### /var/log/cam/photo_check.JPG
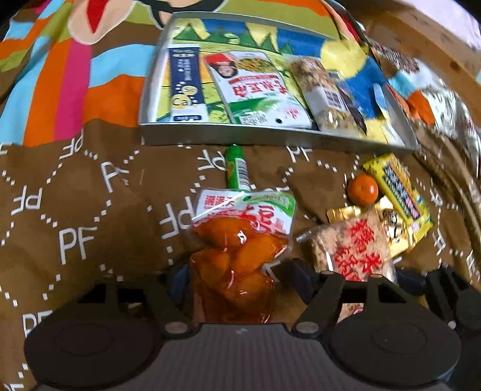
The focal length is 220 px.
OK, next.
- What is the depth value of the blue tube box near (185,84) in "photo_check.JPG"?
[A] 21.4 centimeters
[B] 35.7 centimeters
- A
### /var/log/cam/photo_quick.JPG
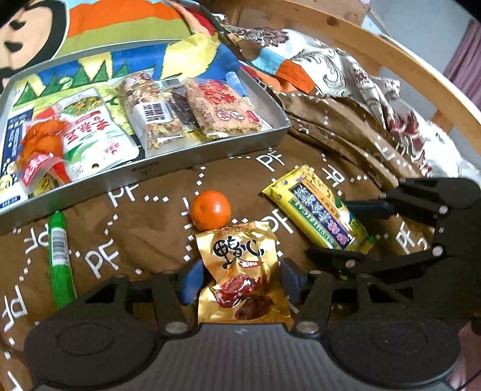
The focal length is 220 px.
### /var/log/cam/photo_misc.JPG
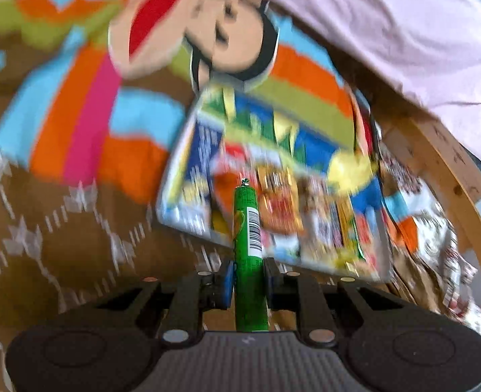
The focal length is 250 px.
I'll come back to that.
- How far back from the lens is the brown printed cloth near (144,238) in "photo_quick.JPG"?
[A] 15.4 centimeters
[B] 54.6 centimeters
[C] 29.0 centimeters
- A
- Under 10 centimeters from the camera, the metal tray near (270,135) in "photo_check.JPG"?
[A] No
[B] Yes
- A
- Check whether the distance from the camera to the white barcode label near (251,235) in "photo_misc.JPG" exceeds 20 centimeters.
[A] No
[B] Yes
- A
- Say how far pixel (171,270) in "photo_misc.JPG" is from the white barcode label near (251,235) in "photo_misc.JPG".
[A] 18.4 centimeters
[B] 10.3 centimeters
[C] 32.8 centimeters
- B
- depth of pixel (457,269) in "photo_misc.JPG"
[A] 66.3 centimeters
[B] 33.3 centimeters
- B
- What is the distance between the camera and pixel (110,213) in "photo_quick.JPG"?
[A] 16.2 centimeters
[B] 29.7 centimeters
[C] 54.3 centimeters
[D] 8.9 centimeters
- A
